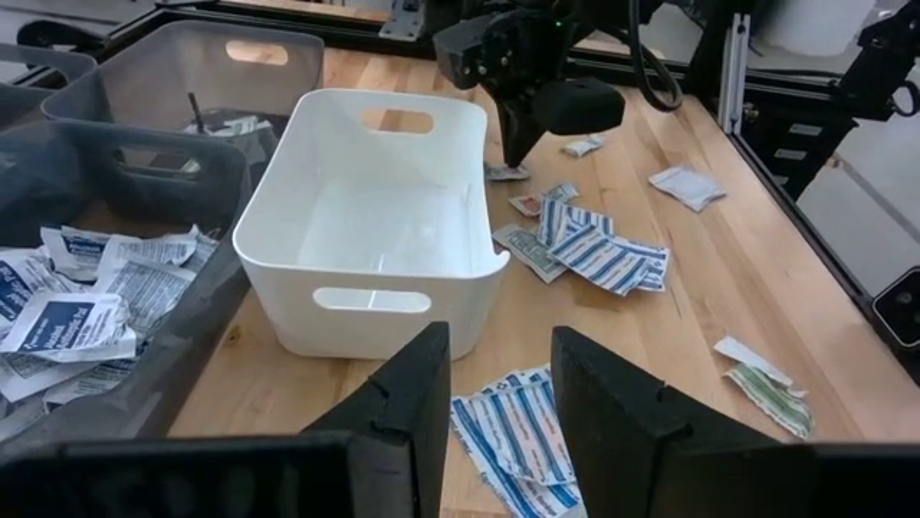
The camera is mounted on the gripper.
Turn the image a quarter turn anticlockwise: which of the small white packet @ 682,182 or the blue-striped packet @ 601,261 is then nearer the right-hand edge? the blue-striped packet
Would the centre of the photo get closer to the blue-striped packet @ 601,261 if the blue-striped packet @ 601,261 were nudged slightly rightward? no
